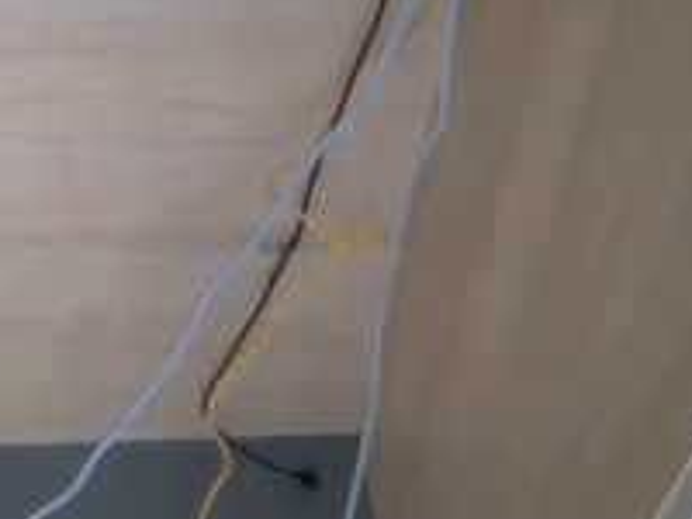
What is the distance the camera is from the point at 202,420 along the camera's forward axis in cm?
120.6

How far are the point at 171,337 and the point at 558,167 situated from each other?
535mm

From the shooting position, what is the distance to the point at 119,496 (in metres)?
1.160

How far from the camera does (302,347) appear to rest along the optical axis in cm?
113.2

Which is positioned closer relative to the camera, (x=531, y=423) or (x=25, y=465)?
(x=531, y=423)

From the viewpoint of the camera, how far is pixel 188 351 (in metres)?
1.124

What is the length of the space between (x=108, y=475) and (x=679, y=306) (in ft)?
2.532

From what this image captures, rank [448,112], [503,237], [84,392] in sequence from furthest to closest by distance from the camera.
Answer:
[84,392] → [448,112] → [503,237]

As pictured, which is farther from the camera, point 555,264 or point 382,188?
point 382,188

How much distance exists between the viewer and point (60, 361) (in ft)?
3.650

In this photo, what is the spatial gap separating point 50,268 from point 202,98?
238mm

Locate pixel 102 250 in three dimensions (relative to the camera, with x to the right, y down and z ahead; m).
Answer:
(-0.221, -0.005, 1.011)

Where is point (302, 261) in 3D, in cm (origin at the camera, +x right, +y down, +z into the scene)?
(-4.4, 0.4, 104.2)

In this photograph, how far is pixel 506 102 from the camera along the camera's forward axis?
75.1 centimetres

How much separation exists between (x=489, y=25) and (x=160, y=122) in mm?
283

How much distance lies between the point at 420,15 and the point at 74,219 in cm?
34.9

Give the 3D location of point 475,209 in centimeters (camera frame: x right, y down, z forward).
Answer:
(8.8, -3.3, 82.1)

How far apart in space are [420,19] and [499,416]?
29.7 cm

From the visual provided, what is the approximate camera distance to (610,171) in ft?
2.002

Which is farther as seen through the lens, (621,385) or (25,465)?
(25,465)

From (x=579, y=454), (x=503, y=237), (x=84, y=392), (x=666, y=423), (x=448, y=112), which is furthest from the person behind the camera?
(x=84, y=392)

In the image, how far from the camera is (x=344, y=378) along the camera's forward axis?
1.177 m

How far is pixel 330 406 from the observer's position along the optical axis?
121.0 centimetres
